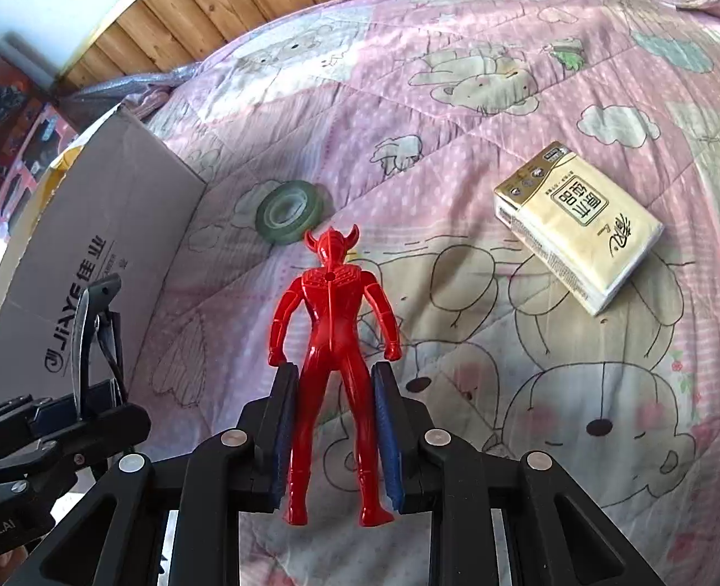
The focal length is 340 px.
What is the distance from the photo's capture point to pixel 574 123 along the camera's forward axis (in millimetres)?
172

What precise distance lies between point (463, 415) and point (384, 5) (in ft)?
1.586

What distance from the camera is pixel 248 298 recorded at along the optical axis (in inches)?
8.30

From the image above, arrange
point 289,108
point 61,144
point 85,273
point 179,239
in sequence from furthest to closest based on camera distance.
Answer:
point 61,144
point 289,108
point 179,239
point 85,273

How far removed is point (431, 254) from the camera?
17.4 centimetres

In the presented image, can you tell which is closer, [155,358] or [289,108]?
[155,358]

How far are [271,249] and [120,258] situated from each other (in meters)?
0.122

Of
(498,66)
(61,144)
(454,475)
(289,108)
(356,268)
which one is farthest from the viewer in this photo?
(61,144)

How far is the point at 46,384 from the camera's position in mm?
153

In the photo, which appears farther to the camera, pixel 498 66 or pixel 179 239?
pixel 179 239

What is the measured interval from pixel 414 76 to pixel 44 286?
32.7 centimetres

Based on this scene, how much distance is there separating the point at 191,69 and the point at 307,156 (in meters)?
0.495

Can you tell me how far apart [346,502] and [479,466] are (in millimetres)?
96

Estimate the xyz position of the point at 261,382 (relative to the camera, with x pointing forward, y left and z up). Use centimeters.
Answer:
(18.2, 5.5, -5.0)

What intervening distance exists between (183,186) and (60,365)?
184 mm

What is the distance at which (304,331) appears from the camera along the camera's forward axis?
185 millimetres

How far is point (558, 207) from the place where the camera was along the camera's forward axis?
0.132m

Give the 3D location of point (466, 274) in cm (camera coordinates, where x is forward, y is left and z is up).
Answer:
(16.4, -5.3, 0.9)

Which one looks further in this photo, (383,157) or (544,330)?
(383,157)

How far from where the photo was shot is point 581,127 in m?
0.169

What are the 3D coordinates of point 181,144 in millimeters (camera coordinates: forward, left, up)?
(364, 225, 190)

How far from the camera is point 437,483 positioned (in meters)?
0.069

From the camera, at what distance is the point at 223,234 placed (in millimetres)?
248
